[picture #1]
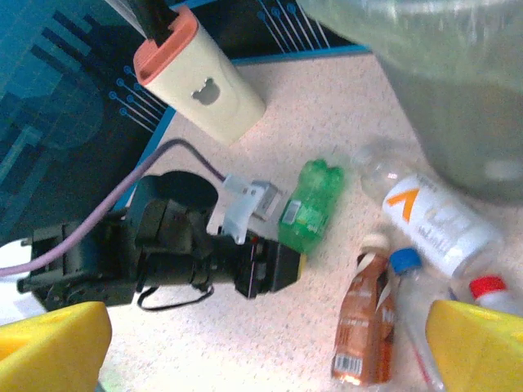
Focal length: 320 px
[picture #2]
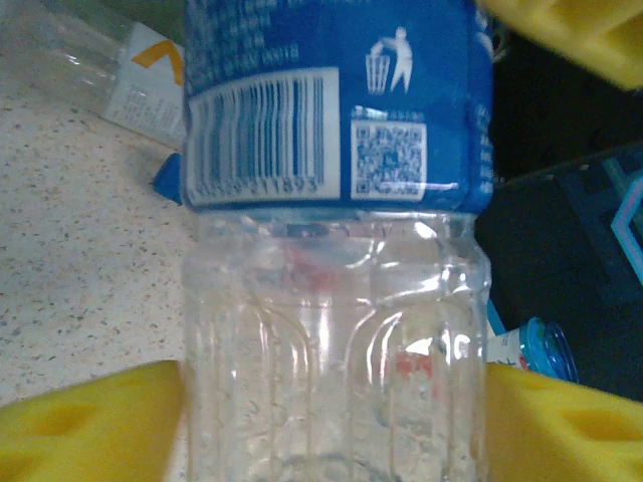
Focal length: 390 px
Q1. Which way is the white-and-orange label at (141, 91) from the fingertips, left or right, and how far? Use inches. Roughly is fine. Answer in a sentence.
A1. My estimate is 5 inches left.

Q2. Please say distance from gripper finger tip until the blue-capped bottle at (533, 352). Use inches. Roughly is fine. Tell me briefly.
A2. My estimate: 16 inches.

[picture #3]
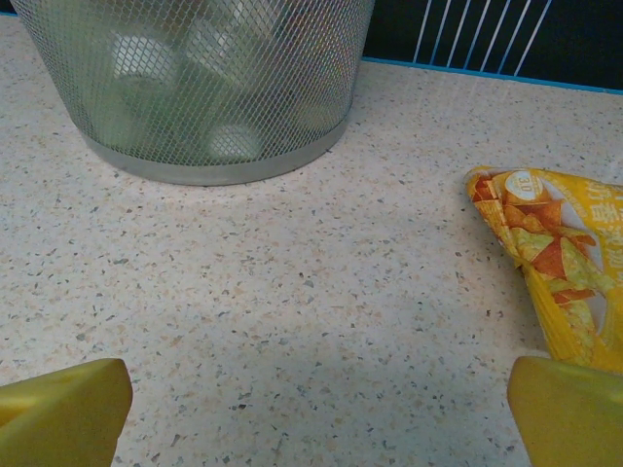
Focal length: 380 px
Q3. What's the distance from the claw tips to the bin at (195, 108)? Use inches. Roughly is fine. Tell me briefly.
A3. My estimate: 6 inches.

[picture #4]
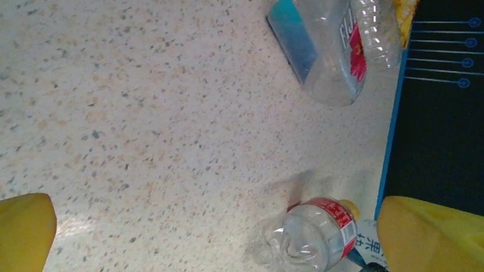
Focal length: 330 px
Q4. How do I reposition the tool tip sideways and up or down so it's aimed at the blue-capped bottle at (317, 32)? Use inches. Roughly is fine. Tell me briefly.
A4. Roughly 3 inches right and 0 inches up.

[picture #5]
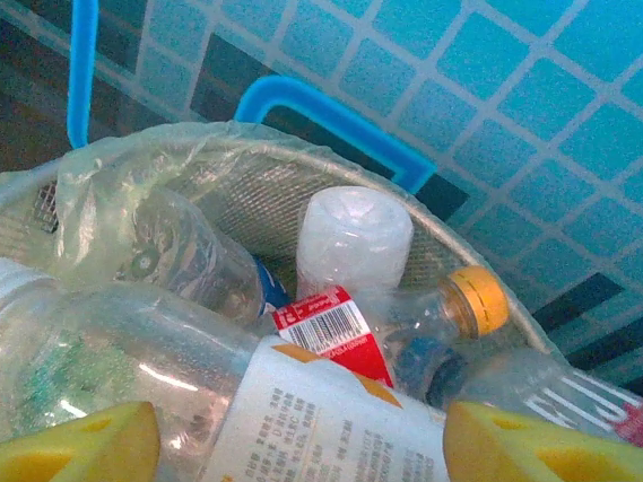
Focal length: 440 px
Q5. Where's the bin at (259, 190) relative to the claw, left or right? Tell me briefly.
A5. Left, that's it.

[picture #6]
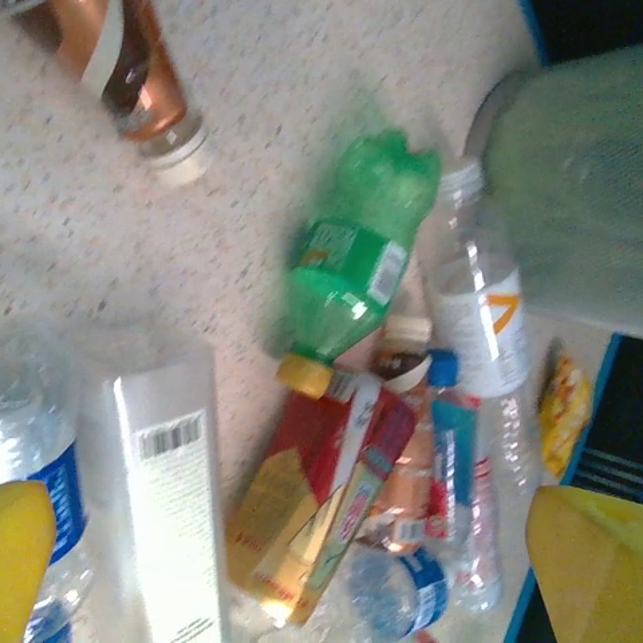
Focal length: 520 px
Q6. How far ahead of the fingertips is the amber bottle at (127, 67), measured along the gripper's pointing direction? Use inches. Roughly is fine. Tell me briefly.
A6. Estimated 6 inches.

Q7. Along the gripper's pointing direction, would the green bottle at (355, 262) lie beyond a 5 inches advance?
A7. Yes

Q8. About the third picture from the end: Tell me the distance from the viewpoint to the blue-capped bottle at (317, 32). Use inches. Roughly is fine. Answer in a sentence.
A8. The depth is 10 inches.

